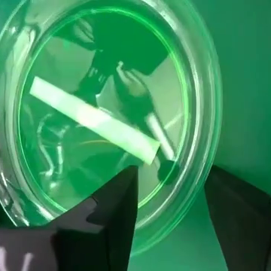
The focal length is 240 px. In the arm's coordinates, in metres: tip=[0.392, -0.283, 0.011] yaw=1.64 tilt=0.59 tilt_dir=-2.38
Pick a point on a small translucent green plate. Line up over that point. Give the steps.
Small translucent green plate: pixel (116, 34)
Where the gripper would land: (172, 181)
Error right in the picture ≈ -0.028 m
Error up in the picture ≈ 0.074 m
Picture right, in the arm's axes = (cos(yaw), sin(yaw)) = (cos(1.64), sin(1.64)) = (-0.069, 0.998)
Picture up, in the arm's axes = (-sin(yaw), cos(yaw)) = (-0.998, -0.069)
Move = error right × picture right + error up × picture up = -0.028 × (-0.069, 0.998) + 0.074 × (-0.998, -0.069) = (-0.072, -0.033) m
New position = tip + move = (0.392, -0.283) + (-0.072, -0.033) = (0.320, -0.316) m
Length of the move = √((-0.072)² + (-0.033)²) = 0.079 m
Lined up before moving (within 0.02 m)? 0.079 ≥ 0.02, so no
